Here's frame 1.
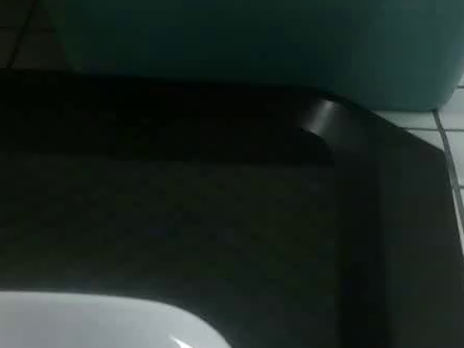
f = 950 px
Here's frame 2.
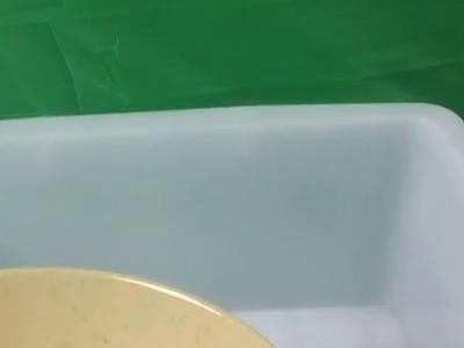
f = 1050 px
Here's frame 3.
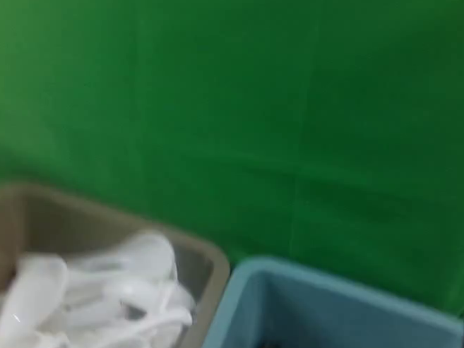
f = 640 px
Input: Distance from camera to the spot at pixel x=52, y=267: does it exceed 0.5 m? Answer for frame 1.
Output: no
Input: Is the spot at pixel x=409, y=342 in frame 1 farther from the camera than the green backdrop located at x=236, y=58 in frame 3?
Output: no
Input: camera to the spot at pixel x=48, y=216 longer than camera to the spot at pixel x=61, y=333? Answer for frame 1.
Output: yes
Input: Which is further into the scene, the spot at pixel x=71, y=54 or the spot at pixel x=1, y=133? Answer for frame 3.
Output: the spot at pixel x=1, y=133
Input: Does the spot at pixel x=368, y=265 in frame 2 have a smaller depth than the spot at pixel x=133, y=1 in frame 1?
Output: no
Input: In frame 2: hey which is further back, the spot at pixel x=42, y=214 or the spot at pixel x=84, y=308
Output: the spot at pixel x=42, y=214
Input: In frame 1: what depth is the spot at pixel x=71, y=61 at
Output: about 0.434 m
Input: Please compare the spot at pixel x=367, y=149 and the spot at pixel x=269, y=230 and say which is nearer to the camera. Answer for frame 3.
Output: the spot at pixel x=367, y=149
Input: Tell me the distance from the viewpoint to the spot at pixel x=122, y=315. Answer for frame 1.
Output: about 0.282 m
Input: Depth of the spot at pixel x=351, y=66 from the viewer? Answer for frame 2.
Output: about 0.723 m
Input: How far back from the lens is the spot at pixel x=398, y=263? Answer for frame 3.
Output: about 0.537 m
